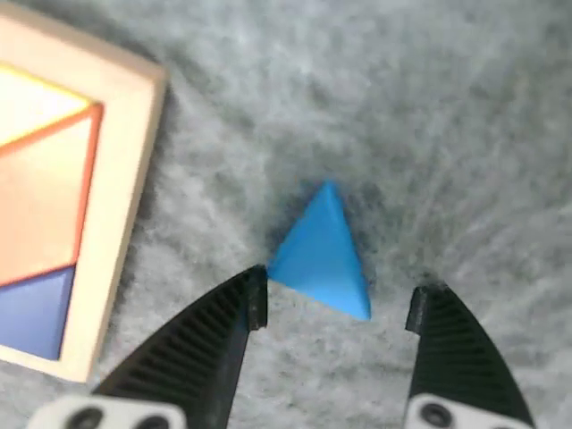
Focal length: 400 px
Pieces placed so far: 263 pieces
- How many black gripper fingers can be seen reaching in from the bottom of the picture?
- Two black gripper fingers can be seen.
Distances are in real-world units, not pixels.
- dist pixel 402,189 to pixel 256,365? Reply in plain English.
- A straight line from pixel 402,189 to pixel 256,365 would be 8.6 centimetres long.
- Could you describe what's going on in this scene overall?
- A robot gripper with dark fingers is positioned around a small blue triangular piece lying on a mottled grey surface. At the left edge, part of a pale wooden frame holds flat yellow, orange and dark blue pieces, a bit like a shape puzzle.
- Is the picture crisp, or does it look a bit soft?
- It looks a bit soft, with blurry detail across the mottled grey surface.
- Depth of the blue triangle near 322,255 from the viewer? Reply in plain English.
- The picture puts the blue triangle near 322,255 at a depth of 10.8 centimetres.
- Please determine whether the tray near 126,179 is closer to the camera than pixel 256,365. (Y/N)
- Y
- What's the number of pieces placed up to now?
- So far, 263 pieces have been placed.
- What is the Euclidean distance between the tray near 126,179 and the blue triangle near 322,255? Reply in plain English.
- distance from the tray near 126,179 to the blue triangle near 322,255 is roughly 5.3 centimetres
